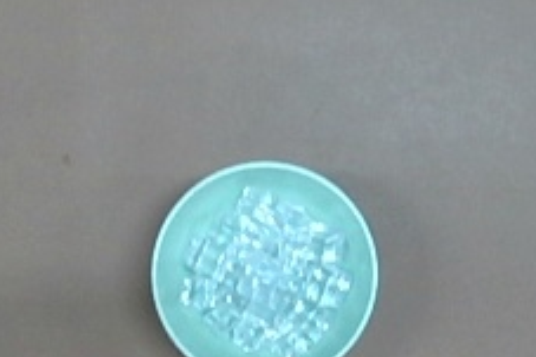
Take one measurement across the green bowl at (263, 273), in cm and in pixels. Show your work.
Physical size ≈ 13.8 cm
Opposite edges: (149, 275), (378, 275)
Size in pixels = 378 − 149 = 229 px
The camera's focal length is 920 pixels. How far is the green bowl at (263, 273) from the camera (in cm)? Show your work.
Depth = focal length × physical size ÷ size in pixels = 920 × 13.8 ÷ 229 = 55.4 cm
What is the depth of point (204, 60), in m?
0.57
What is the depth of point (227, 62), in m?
0.58
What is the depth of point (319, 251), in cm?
56.9
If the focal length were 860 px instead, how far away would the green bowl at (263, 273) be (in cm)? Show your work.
Depth = focal length × physical size ÷ size in pixels = 860 × 13.8 ÷ 229 = 51.8 cm
